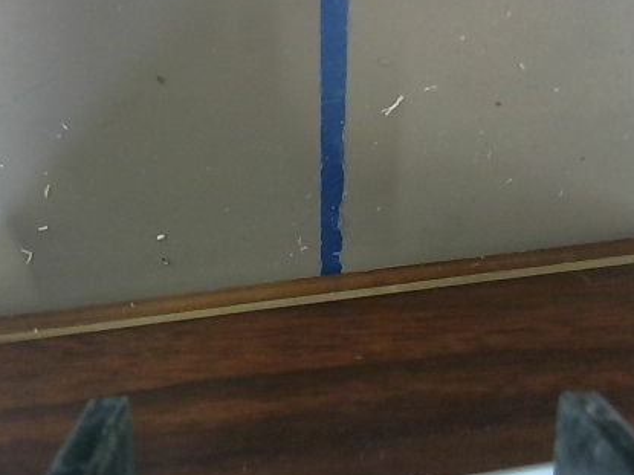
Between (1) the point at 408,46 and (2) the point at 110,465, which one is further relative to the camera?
(1) the point at 408,46

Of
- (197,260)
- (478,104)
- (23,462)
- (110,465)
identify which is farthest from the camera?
(197,260)

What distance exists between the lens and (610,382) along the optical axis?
0.267 metres

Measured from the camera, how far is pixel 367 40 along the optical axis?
253 millimetres

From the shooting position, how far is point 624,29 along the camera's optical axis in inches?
10.44

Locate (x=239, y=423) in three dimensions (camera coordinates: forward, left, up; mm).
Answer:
(257, 28, -67)

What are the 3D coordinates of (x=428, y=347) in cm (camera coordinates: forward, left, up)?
(28.3, -4.4, -4.3)

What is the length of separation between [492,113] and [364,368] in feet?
0.362

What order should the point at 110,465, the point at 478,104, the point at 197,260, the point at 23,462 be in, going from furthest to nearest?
the point at 197,260 > the point at 478,104 > the point at 23,462 > the point at 110,465

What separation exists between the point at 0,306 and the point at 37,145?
83 millimetres

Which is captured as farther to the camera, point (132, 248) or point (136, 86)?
point (132, 248)

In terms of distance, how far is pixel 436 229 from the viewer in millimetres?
310

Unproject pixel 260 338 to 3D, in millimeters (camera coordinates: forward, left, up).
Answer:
(290, 23, -41)

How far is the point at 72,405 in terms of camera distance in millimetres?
266

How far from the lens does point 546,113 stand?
0.926ft

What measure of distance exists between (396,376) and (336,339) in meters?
0.029

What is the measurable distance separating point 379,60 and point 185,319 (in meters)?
0.132

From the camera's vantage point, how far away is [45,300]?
0.303m

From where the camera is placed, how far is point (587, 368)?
0.895 ft

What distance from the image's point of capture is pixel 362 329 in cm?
29.2

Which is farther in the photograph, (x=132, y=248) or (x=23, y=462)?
(x=132, y=248)

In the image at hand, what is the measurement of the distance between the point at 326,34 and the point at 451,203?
3.70 inches

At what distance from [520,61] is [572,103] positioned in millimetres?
31
